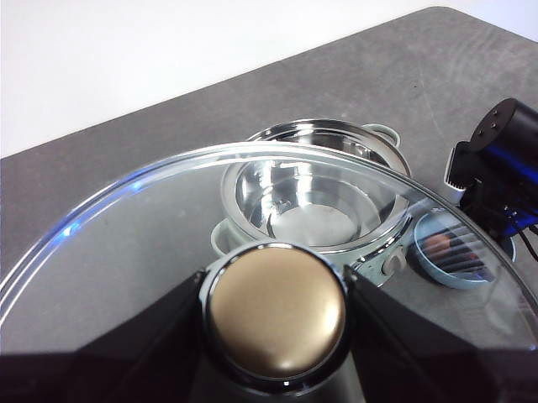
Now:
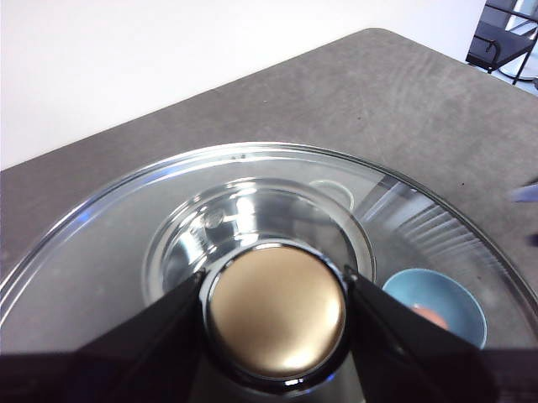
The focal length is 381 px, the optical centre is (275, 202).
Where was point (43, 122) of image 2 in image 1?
[137, 83]
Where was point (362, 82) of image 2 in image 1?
[421, 55]
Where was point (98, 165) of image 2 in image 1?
[180, 121]
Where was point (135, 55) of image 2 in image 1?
[215, 27]
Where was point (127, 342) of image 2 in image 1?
on the gripper
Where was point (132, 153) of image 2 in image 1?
[208, 112]
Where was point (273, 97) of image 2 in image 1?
[334, 68]
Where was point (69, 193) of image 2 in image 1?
[156, 141]
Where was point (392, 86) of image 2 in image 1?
[451, 59]
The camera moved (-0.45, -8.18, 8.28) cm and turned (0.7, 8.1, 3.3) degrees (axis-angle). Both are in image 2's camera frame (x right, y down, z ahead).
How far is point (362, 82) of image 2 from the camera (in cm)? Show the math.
Same point in image 1: (421, 55)
Lens distortion: small
Without the rotation = (421, 55) rotated by (-0.7, -8.1, -3.3) degrees = (354, 60)
Shift in y = 60 - 82 = -22 px
Pixels from centre = 60 - 202 = -142 px
Depth = (focal length * move down - pixels from centre * move ahead) / shift = (381 * (-8.18) - (-142) * 8.28) / (-22) = (-3116.58 - (-1175.76)) / (-22) = -1940.82 / (-22) = 88.2 cm
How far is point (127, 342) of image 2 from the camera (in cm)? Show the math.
Same point in image 1: it moves with the camera, so can't triangulate
Estimated depth: about 8.3 cm
